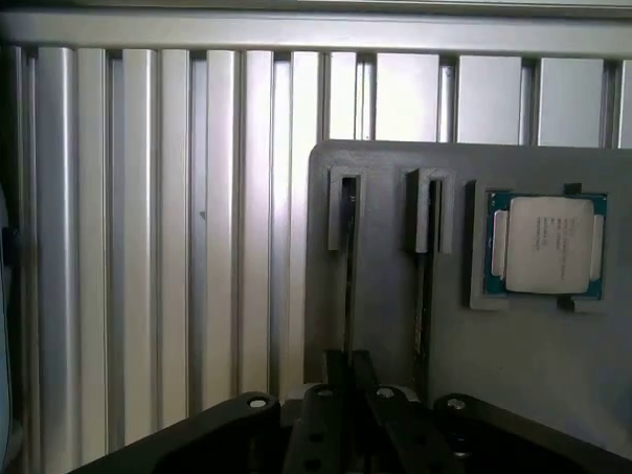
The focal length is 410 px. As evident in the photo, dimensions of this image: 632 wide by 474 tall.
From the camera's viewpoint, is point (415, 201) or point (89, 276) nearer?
point (415, 201)

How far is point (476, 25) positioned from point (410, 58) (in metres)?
0.036

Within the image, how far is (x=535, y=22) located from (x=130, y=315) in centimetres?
24.3

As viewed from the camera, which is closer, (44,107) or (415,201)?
(415,201)

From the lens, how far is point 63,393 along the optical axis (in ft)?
0.660

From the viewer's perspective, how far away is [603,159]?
0.191 meters

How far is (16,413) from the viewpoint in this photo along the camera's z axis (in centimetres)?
19.8

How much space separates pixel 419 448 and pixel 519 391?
14.2cm

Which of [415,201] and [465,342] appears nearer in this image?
[415,201]

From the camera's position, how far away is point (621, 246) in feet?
0.630

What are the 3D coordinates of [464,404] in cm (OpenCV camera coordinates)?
(3.6, 4.1, 10.1)

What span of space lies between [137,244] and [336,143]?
108 mm

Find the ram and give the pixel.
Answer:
(348,286)

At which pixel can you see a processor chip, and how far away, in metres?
[545,244], 0.178 metres

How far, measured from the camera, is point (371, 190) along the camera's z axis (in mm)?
189

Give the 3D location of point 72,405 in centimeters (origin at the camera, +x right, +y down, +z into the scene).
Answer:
(-12.1, 8.4, 20.1)

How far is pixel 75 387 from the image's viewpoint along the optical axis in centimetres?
20.2

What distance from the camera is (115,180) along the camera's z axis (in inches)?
7.88

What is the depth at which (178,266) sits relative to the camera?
201mm

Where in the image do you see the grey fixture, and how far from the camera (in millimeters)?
[523, 370], 194 millimeters
